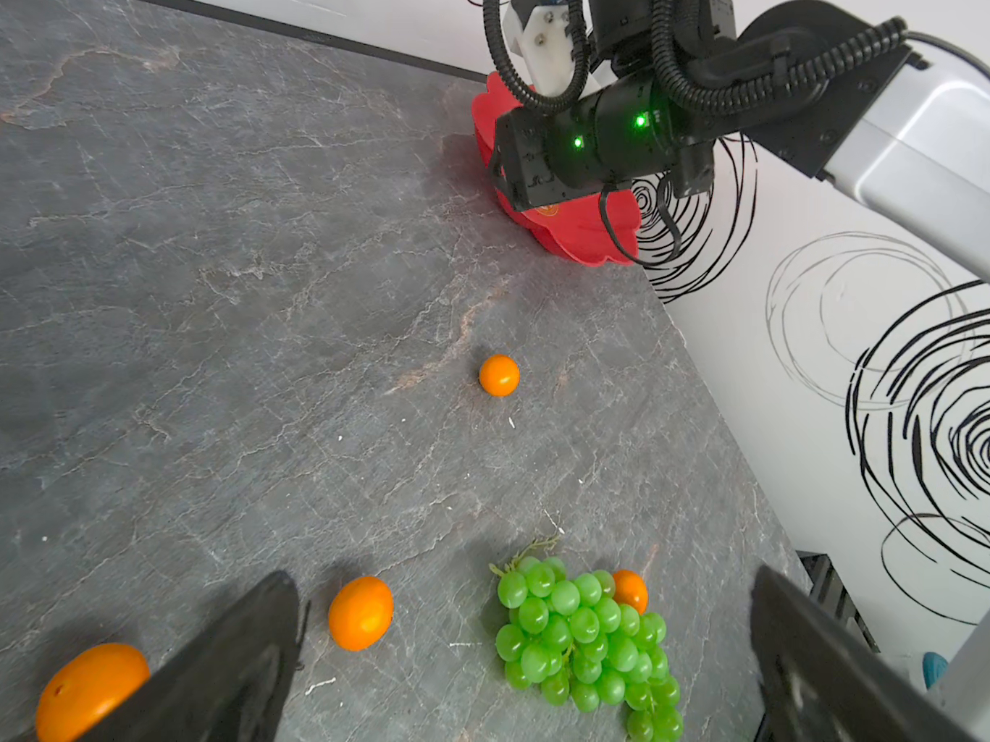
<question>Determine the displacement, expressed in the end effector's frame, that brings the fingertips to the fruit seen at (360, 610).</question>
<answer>left 8.5 centimeters, down 15.6 centimeters, forward 10.2 centimeters</answer>
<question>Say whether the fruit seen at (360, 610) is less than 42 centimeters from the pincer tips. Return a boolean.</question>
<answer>true</answer>
